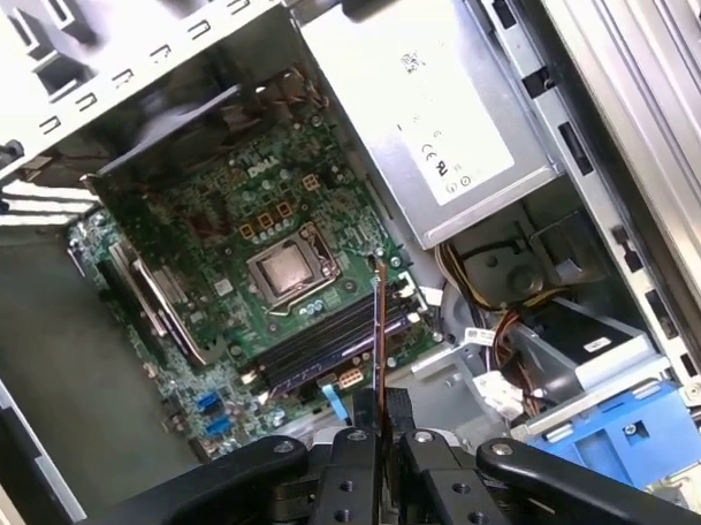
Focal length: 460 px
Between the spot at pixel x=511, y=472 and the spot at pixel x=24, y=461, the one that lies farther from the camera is the spot at pixel x=24, y=461.
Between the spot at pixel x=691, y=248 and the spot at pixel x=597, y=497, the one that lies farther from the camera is the spot at pixel x=691, y=248.
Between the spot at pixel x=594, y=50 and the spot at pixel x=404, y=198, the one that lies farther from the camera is the spot at pixel x=594, y=50.
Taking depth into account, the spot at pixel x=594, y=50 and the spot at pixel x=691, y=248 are two hundred thirty-one millimetres apart.
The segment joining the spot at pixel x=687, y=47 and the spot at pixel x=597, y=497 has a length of four hundred twenty-four millimetres.
